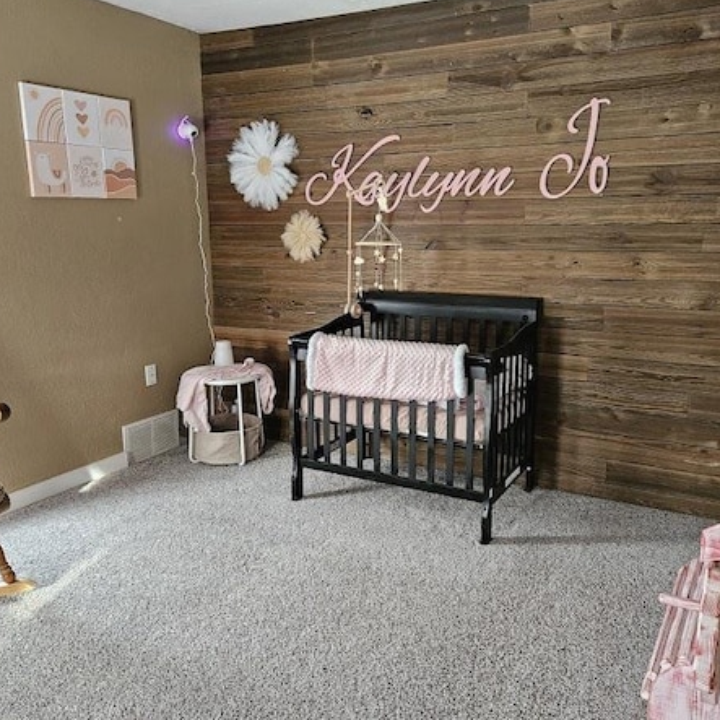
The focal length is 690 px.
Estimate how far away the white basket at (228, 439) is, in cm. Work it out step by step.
Edge pixels: (188, 441), (264, 441)
Real span: about 38.8 cm
Apparent span = 264 - 188 = 76 px
Distance = focal length * real span / apparent span = 690 * 38.8 / 76 = 352.3 cm
